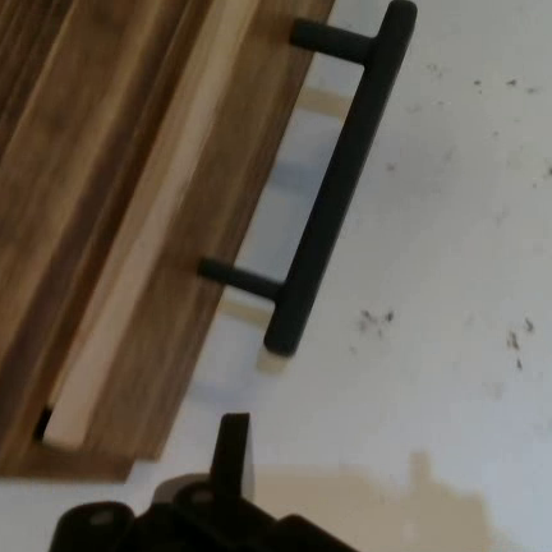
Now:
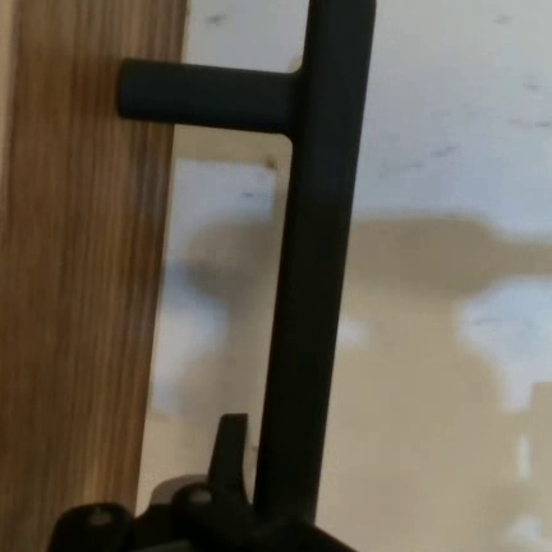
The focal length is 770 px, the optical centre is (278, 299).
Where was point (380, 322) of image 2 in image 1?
out of view
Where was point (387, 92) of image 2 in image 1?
out of view
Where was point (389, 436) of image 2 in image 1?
out of view
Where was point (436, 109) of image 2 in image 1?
out of view
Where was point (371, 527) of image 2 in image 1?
out of view
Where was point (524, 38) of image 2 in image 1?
out of view
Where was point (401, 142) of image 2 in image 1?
out of view
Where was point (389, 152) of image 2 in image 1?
out of view
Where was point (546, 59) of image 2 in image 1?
out of view
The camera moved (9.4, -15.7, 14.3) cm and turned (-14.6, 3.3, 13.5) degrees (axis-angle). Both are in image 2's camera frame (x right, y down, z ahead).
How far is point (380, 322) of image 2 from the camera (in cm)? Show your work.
Same point in image 1: out of view, so can't triangulate
Estimated depth: about 24.1 cm
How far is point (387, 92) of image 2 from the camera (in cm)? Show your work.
Same point in image 1: out of view, so can't triangulate
Estimated depth: about 23.8 cm
